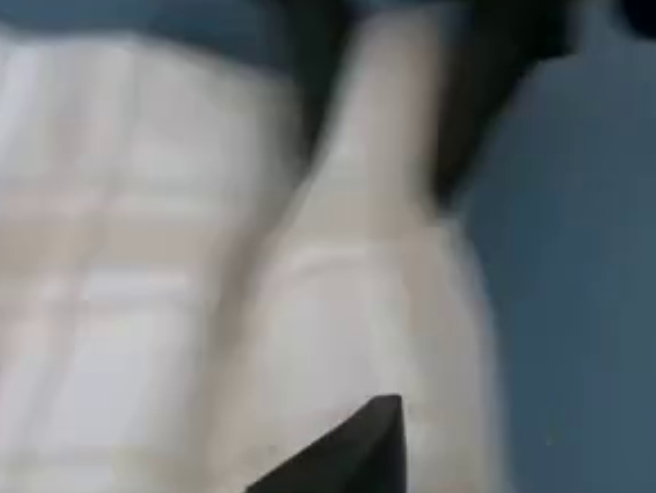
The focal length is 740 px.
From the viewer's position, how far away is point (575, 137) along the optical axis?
0.917 feet

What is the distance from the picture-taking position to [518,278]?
0.234m

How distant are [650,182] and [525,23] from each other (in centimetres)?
11.5

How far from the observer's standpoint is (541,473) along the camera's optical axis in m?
0.190

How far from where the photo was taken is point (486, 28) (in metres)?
0.183

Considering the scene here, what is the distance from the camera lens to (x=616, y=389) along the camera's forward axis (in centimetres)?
20.8

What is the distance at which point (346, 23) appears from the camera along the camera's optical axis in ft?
0.658

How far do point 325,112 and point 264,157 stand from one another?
0.148ft

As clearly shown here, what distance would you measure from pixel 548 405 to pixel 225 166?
120 mm

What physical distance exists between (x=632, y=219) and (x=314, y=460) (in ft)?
0.679

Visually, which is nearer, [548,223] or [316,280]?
[316,280]

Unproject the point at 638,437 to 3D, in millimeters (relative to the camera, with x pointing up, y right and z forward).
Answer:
(-55, 90, 198)

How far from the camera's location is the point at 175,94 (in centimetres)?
25.2

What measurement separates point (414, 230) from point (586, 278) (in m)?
0.081

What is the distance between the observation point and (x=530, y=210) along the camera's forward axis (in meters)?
0.254

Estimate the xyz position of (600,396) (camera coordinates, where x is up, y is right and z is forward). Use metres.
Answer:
(-0.044, 0.081, 0.206)

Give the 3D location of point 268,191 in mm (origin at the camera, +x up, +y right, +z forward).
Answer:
(16, -16, 229)

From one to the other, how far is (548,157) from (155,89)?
0.137 meters

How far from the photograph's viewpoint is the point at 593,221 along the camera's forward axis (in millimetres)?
252
